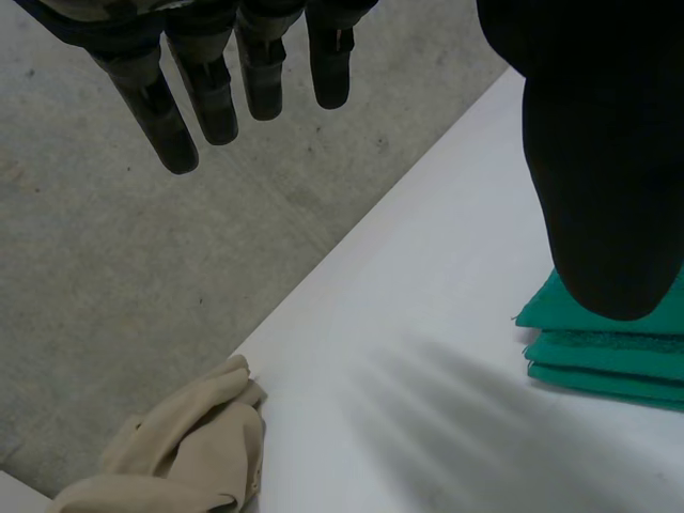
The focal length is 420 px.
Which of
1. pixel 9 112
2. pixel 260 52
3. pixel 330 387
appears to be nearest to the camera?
pixel 260 52

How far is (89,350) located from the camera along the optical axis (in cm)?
63.2

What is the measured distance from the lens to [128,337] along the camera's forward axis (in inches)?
25.59

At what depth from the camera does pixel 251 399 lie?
0.444 m

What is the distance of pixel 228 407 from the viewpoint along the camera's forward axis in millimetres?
414

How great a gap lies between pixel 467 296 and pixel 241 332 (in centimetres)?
46.2

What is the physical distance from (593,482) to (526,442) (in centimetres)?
3.9

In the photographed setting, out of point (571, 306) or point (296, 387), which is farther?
point (296, 387)

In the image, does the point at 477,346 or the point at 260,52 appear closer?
the point at 260,52

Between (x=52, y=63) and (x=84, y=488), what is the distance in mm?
569

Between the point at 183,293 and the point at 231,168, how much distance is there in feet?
0.710

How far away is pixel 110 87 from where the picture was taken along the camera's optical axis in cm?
61.0

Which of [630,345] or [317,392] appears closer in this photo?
[630,345]

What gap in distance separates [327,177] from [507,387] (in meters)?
0.546

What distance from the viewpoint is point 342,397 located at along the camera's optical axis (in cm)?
37.0

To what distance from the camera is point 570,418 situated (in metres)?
0.215

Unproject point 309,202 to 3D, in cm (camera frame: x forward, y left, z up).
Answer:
(73.1, 5.9, 10.0)

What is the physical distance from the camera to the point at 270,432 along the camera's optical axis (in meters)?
0.410

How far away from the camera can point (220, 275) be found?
0.690m

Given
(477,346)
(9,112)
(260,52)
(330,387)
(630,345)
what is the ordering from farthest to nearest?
(9,112), (330,387), (477,346), (630,345), (260,52)

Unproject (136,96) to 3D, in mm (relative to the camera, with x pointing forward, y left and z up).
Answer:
(120, 59, 47)

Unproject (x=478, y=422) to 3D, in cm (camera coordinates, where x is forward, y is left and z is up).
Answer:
(25.2, -8.2, -9.8)

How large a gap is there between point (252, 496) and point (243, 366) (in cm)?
15.9
